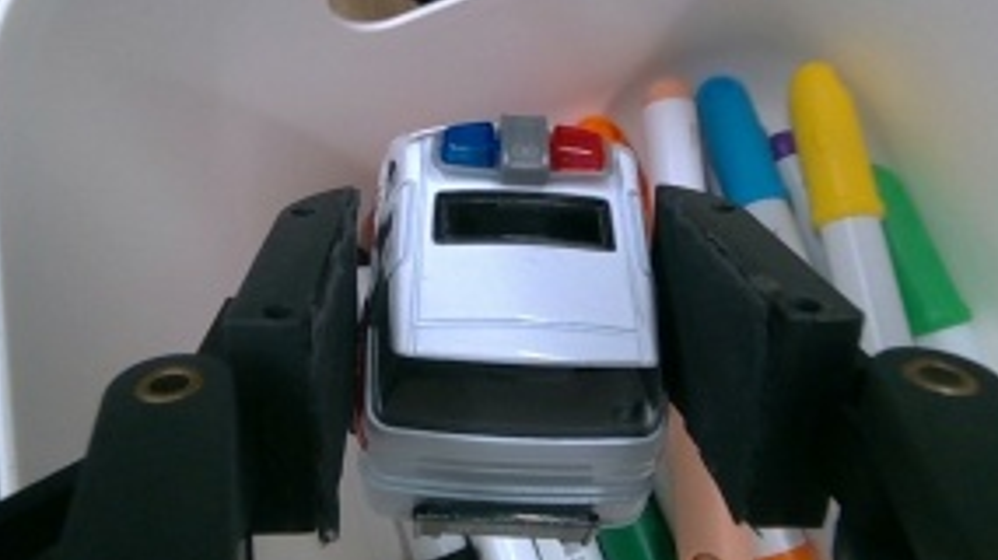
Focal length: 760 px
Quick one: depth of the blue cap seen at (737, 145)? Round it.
21 cm.
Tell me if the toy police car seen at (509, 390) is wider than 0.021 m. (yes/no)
Yes.
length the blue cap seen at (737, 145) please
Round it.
4 cm.
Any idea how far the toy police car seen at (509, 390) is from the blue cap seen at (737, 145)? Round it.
15 cm.
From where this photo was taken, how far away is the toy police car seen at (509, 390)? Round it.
9 cm.
